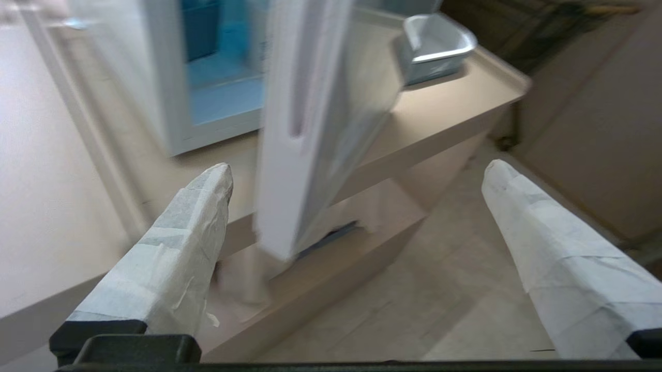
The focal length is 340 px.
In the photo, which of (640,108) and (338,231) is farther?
(640,108)

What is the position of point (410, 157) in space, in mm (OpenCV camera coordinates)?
(153, -64, 649)

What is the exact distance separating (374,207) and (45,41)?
2.489 feet

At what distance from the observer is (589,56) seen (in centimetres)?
164.8

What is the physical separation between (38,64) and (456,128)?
725mm

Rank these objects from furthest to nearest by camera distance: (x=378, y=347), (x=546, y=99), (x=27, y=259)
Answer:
1. (x=546, y=99)
2. (x=378, y=347)
3. (x=27, y=259)

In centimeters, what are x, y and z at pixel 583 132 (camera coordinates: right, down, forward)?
(136.5, -31.8, 180.9)

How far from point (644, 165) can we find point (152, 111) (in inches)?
84.17

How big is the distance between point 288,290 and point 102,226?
59.9cm

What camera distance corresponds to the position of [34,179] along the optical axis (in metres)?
0.385

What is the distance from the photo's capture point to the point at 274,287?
0.895 metres

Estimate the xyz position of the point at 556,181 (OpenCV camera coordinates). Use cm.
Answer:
(136.3, -5.8, 202.4)

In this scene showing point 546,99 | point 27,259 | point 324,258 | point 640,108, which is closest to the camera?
point 27,259

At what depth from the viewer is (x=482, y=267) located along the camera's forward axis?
161.7cm

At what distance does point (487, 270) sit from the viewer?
1.614 m

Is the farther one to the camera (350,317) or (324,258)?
(350,317)

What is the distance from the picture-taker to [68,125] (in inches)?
17.31

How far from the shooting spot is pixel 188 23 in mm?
461

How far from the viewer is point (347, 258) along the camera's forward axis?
1.007 metres

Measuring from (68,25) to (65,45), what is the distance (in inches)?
3.35

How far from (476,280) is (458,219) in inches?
13.38

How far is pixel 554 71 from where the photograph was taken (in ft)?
5.899

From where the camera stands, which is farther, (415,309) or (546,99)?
(546,99)
